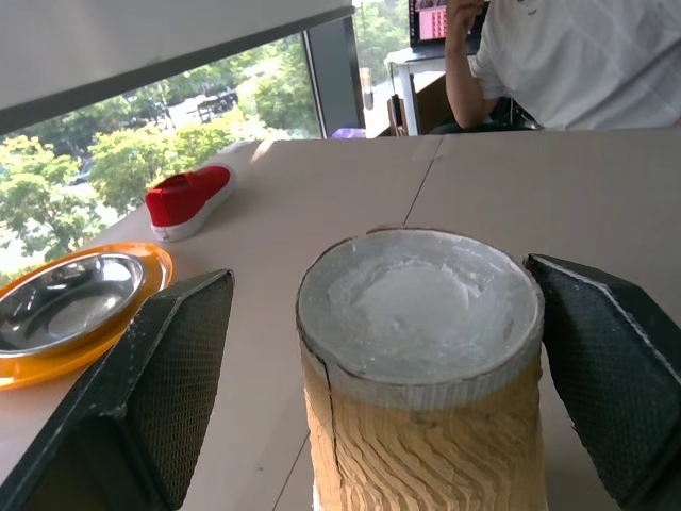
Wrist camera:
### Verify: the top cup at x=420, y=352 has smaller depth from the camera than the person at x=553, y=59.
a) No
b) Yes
b

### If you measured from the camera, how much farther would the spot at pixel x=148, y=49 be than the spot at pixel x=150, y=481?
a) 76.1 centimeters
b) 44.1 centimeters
a

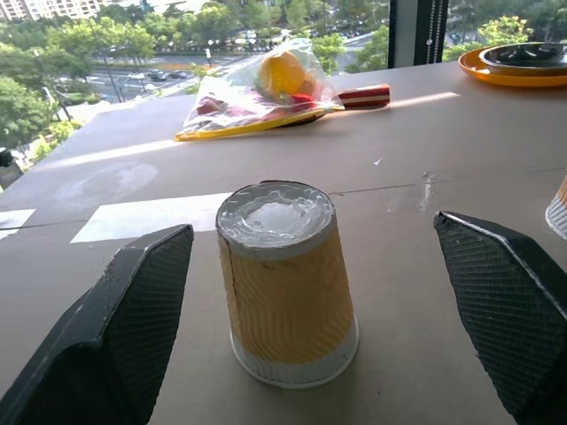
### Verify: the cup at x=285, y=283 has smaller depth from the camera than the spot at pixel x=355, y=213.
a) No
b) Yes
b

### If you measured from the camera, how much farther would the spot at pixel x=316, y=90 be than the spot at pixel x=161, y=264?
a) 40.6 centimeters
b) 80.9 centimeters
a

